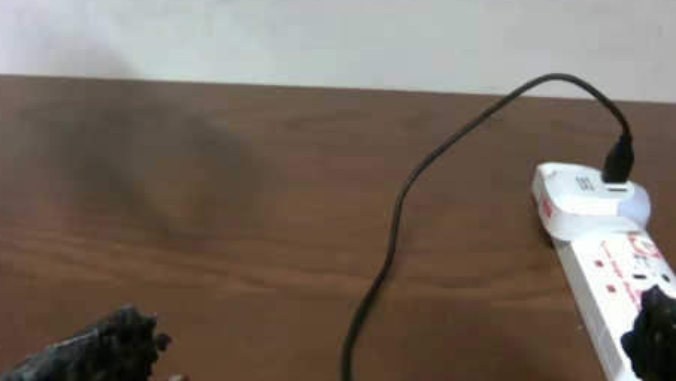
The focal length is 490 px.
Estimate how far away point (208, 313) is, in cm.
30.9
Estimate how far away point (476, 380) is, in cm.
27.2
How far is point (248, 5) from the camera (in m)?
0.569
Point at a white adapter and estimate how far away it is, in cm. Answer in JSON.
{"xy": [594, 212], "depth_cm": 33.7}
